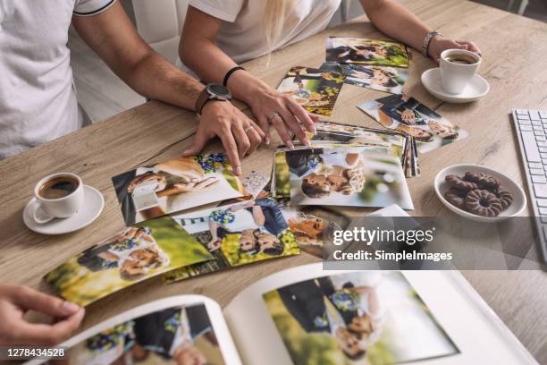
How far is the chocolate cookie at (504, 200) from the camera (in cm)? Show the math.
Edges: (499, 187), (508, 207)
Real size ≈ 3.9 cm
Apparent size = √((508 − 499)² + (207 − 187)²) = 22 px
Focal length ≈ 430 px
Depth = focal length × real size ÷ apparent size = 430 × 3.9 ÷ 22 = 76.2 cm
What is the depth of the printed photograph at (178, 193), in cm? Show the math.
Edges: (118, 201), (233, 172)
Real size ≈ 21.4 cm
Apparent size = √((233 − 118)² + (201 − 172)²) = 119 px
Depth = focal length × real size ÷ apparent size = 430 × 21.4 ÷ 119 = 77.3 cm
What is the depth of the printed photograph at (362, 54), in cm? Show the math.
Edges: (325, 48), (408, 54)
Real size ≈ 23.2 cm
Apparent size = √((408 − 325)² + (54 − 48)²) = 83 px
Depth = focal length × real size ÷ apparent size = 430 × 23.2 ÷ 83 = 120.2 cm
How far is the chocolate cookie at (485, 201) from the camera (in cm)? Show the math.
Edges: (463, 203), (501, 203)
Real size ≈ 6.5 cm
Apparent size = 501 − 463 = 38 px
Depth = focal length × real size ÷ apparent size = 430 × 6.5 ÷ 38 = 73.6 cm
